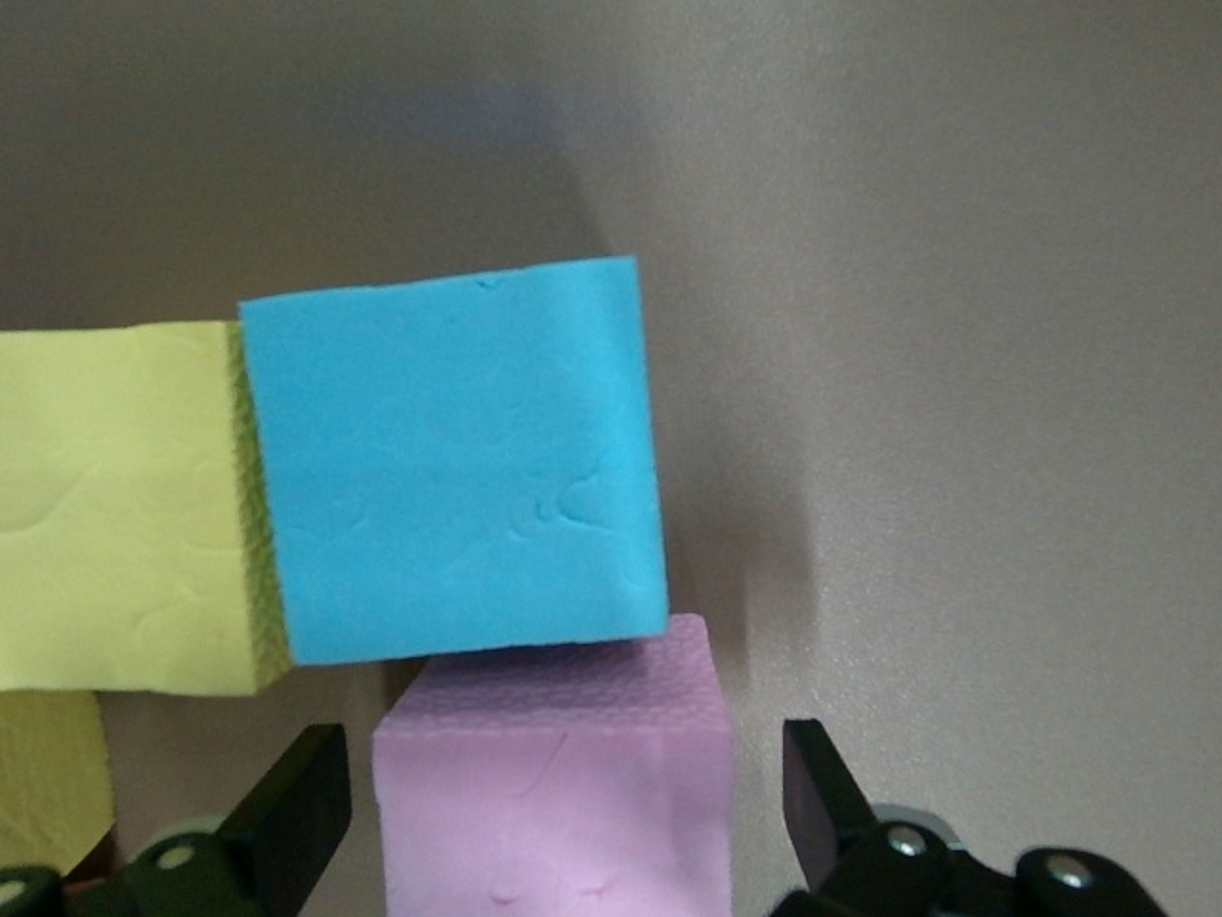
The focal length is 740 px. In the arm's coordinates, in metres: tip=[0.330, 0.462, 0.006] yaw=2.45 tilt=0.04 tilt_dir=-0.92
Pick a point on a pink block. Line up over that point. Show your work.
Pink block: pixel (556, 784)
Spot straight below the gripper: (566, 730)
Offset right in the picture: about 0.003 m
Offset up in the picture: about 0.014 m (as if seen from straight overhead; perspective puts the point's pixel below the landing spot)
Picture right, in the arm's axes = (cos(yaw), sin(yaw)) = (cos(2.45), sin(2.45)) = (-0.770, 0.638)
Picture up, in the arm's axes = (-sin(yaw), cos(yaw)) = (-0.638, -0.770)
Move = offset right * picture right + offset up * picture up = 0.003 * (-0.770, 0.638) + 0.014 * (-0.638, -0.770) = (-0.011, -0.009) m
New position = tip + move = (0.330, 0.462) + (-0.011, -0.009) = (0.319, 0.453) m
Length of the move = sqrt((-0.011)^2 + (-0.009)^2) = 0.014 m
Already lined up (within 0.02 m)? 0.014 < 0.02, so yes
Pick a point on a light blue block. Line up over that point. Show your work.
Light blue block: pixel (449, 459)
Spot straight below the gripper: (566, 730)
Offset right in the picture: about -0.012 m
Offset up in the picture: about 0.066 m
Picture right, in the arm's axes = (cos(yaw), sin(yaw)) = (cos(2.45), sin(2.45)) = (-0.770, 0.638)
Picture up, in the arm's axes = (-sin(yaw), cos(yaw)) = (-0.638, -0.770)
Move = offset right * picture right + offset up * picture up = -0.012 * (-0.770, 0.638) + 0.066 * (-0.638, -0.770) = (-0.033, -0.058) m
New position = tip + move = (0.330, 0.462) + (-0.033, -0.058) = (0.297, 0.404) m
Length of the move = sqrt((-0.033)^2 + (-0.058)^2) = 0.067 m
Already lined up (within 0.02 m)? 0.067 >= 0.02, so no
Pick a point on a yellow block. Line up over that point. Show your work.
Yellow block: pixel (115, 505)
Spot straight below the gripper: (566, 730)
Offset right in the picture: about -0.063 m
Offset up in the picture: about 0.059 m
Picture right, in the arm's axes = (cos(yaw), sin(yaw)) = (cos(2.45), sin(2.45)) = (-0.770, 0.638)
Picture up, in the arm's axes = (-sin(yaw), cos(yaw)) = (-0.638, -0.770)
Move = offset right * picture right + offset up * picture up = -0.063 * (-0.770, 0.638) + 0.059 * (-0.638, -0.770) = (0.011, -0.086) m
New position = tip + move = (0.330, 0.462) + (0.011, -0.086) = (0.341, 0.376) m
Length of the move = sqrt(0.011^2 + (-0.086)^2) = 0.087 m
Already lined up (within 0.02 m)? 0.087 >= 0.02, so no
